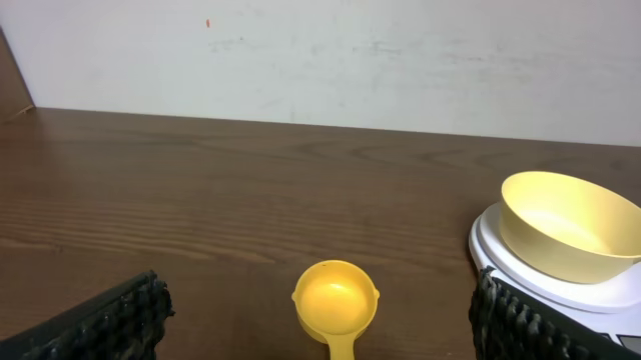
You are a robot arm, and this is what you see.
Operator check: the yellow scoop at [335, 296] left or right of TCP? Right!
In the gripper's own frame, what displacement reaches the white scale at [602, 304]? Shift 225 millimeters right, 132 millimeters down and 119 millimeters forward.
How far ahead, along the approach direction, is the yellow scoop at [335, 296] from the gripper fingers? Roughly 133 millimeters ahead of the tips.
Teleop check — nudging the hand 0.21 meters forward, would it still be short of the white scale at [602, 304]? nope
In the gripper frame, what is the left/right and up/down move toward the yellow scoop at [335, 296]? It's 10 millimeters right and 137 millimeters down.
